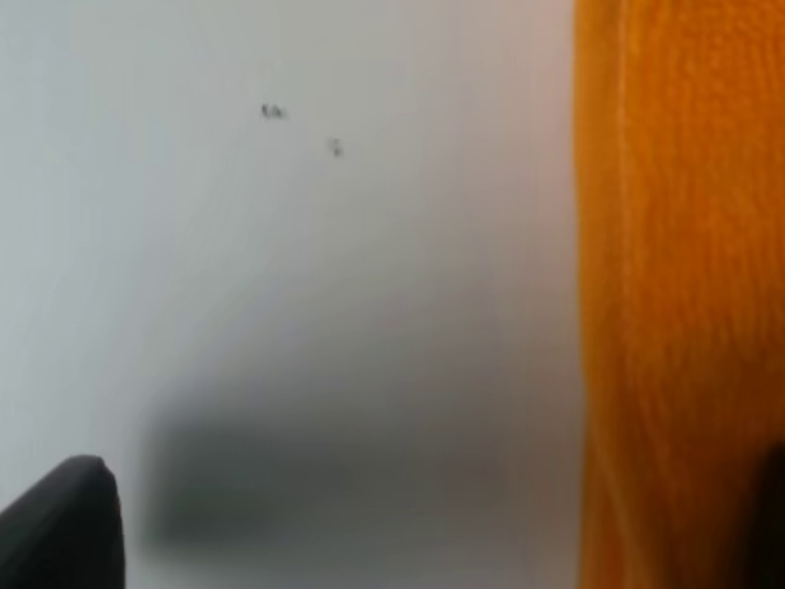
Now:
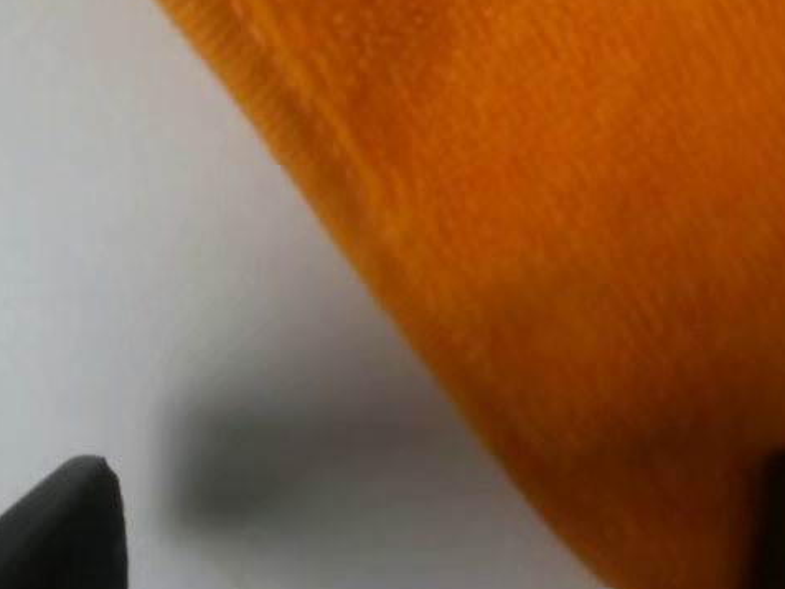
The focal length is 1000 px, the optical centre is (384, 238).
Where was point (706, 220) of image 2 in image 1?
[628, 306]
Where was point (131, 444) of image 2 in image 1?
hidden
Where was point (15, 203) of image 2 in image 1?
out of view
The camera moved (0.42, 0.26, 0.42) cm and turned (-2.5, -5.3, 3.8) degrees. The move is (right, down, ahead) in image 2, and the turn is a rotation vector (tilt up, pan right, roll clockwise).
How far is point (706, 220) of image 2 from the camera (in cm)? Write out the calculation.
In image 1: (628, 306)
Lens distortion: small
Without the rotation = (628, 306) rotated by (2.5, 5.3, -3.8) degrees = (731, 244)
Parallax in x = 731 - 706 = 25 px
Pixels from centre = 731 - 384 = 347 px
Depth = (focal length * move right - pixels from centre * move ahead) / parallax = (1000 * 0.42 - 347 * 0.42) / 25 = (420 - 145.74) / 25 = 274.26 / 25 = 11.0 cm
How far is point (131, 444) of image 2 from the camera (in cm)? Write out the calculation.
In image 1: hidden, so can't triangulate
Depth: about 12.8 cm
